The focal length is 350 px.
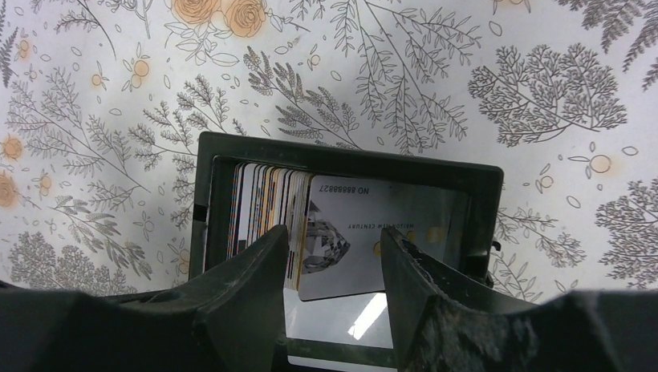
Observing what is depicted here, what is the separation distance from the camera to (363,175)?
131 mm

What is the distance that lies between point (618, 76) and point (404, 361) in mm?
173

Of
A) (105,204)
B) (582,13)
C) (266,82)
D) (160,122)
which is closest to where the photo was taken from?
(582,13)

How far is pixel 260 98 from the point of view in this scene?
0.730 ft

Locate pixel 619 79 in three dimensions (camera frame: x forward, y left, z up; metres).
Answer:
(0.166, -0.142, 0.052)

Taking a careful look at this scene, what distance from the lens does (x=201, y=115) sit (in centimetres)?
23.6

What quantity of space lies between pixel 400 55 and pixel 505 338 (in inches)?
7.00

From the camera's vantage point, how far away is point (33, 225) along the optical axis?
0.292 m

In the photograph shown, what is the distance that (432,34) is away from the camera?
190 mm

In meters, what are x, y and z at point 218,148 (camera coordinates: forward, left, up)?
(0.148, 0.047, 0.016)

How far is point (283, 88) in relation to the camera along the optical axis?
0.217 metres

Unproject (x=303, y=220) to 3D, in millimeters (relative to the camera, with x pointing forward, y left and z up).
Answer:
(146, 11, -14)

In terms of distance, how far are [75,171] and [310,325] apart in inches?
8.61

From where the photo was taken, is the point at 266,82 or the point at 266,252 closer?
the point at 266,252

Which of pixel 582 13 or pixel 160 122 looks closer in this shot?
pixel 582 13

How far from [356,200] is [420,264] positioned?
0.059 m

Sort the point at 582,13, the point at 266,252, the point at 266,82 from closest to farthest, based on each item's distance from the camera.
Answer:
1. the point at 266,252
2. the point at 582,13
3. the point at 266,82

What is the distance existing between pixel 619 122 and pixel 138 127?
0.967 ft

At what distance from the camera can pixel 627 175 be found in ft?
0.552

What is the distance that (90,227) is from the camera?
0.899 ft

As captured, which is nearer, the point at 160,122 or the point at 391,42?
the point at 391,42

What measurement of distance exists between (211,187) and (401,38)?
0.132 metres

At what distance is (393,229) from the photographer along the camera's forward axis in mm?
135
